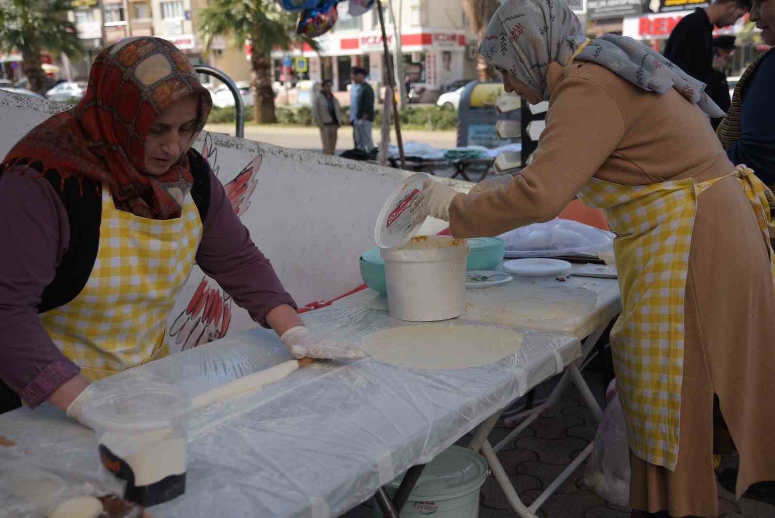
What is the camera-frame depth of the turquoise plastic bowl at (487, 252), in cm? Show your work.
Edge pixels: (467, 254), (504, 254)
Actual span parallel to the image plane ≈ 12.0 cm
Apparent span = 504 - 467 = 37 px
Focal length ≈ 730 px
Distance = focal length · actual span / apparent span = 730 · 12.0 / 37 = 236.8 cm
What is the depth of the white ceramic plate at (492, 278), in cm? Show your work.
Edge pixels: (465, 278), (513, 278)
Actual span parallel to the image plane ≈ 14.9 cm
Apparent span = 513 - 465 = 48 px
Distance = focal length · actual span / apparent span = 730 · 14.9 / 48 = 226.6 cm
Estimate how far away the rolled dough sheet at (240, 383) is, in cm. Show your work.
Edge pixels: (192, 403), (300, 365)
Actual span parallel to the image plane ≈ 22.5 cm
Apparent span = √((300 - 192)² + (403 - 365)²) = 114 px
Distance = focal length · actual span / apparent span = 730 · 22.5 / 114 = 144.1 cm
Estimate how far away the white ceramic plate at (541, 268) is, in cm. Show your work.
Edge pixels: (502, 267), (572, 267)
Actual span parallel to the image plane ≈ 22.7 cm
Apparent span = 572 - 502 = 70 px
Distance = focal length · actual span / apparent span = 730 · 22.7 / 70 = 236.7 cm
